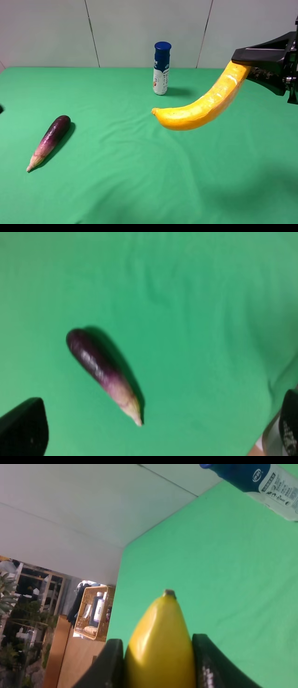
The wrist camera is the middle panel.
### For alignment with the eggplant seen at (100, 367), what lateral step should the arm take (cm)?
Roughly 7.2cm left.

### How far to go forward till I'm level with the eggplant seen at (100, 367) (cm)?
The eggplant seen at (100, 367): 24.3cm.

